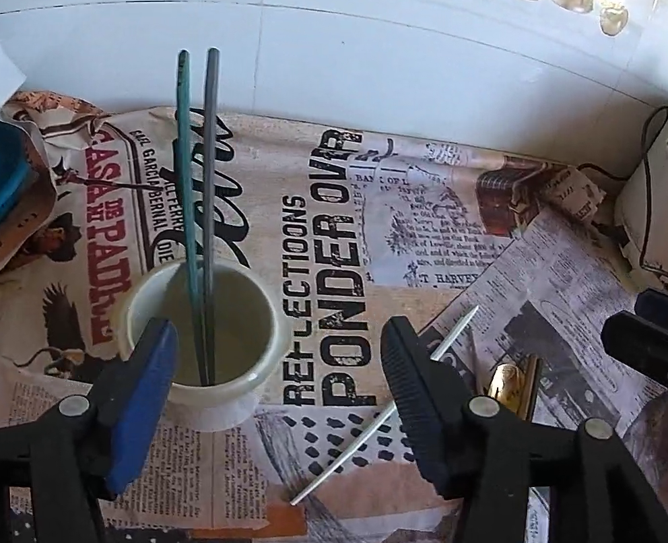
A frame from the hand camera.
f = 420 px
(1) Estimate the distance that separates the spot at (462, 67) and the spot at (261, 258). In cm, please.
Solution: 27.7
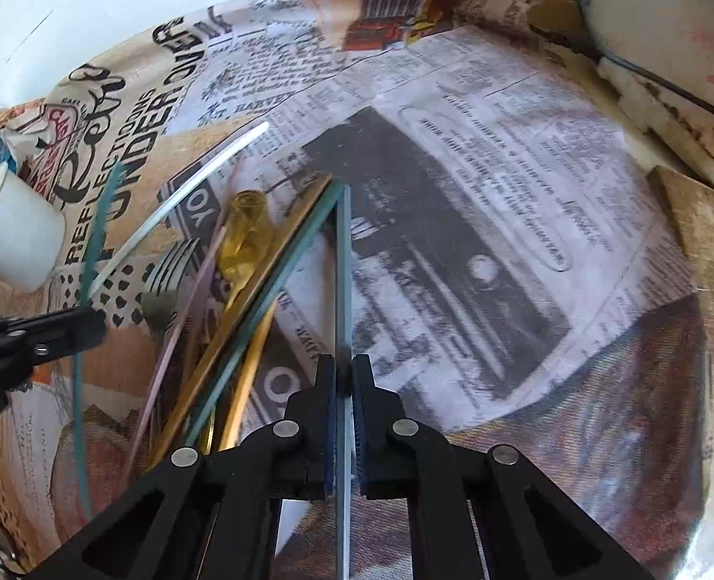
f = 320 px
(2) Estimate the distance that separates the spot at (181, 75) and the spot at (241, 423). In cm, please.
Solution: 33.0
